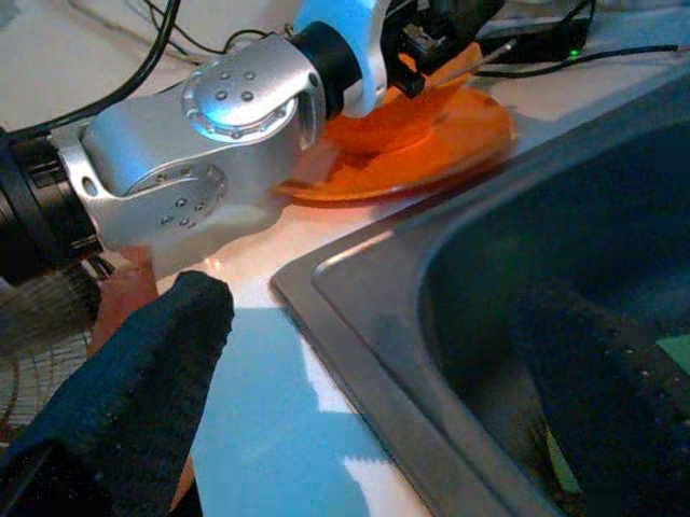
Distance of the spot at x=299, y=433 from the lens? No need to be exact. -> About 0.17 m.
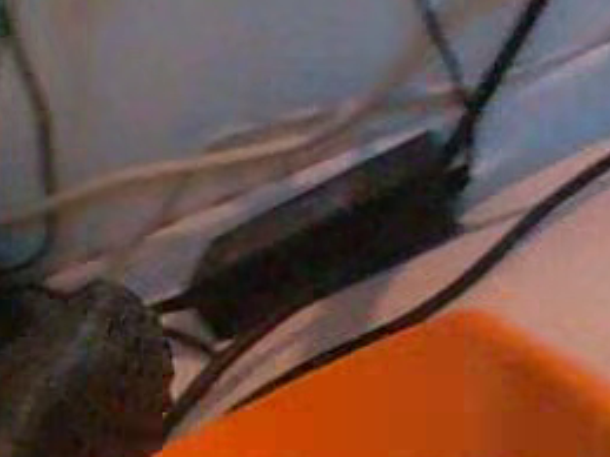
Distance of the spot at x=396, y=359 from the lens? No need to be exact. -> About 0.22 m.
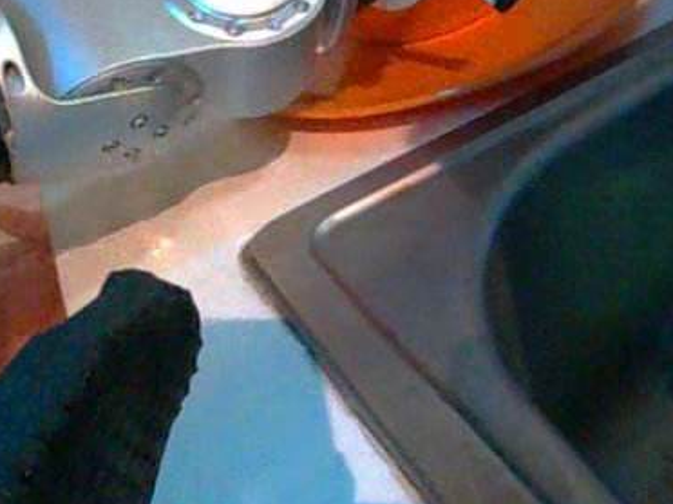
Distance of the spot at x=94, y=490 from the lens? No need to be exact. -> About 0.07 m.
